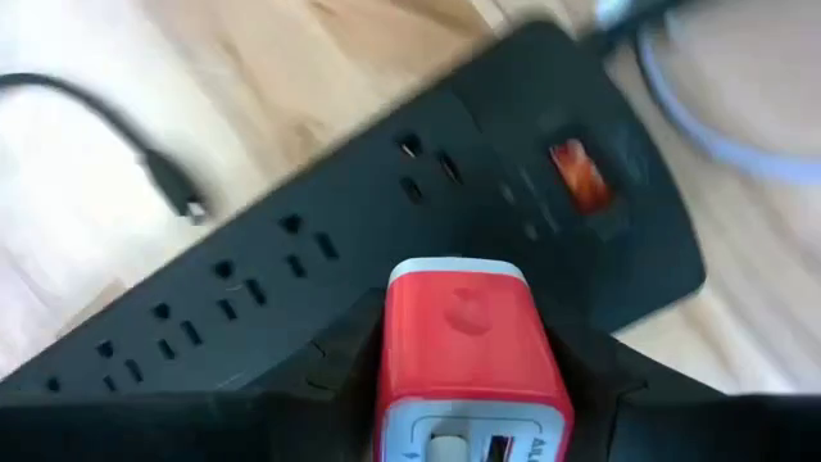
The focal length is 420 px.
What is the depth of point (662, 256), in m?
0.116
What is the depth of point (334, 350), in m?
0.071
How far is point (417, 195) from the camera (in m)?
0.126
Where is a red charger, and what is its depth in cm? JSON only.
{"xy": [475, 406], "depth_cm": 6.4}
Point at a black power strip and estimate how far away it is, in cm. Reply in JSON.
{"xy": [440, 185], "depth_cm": 12.3}
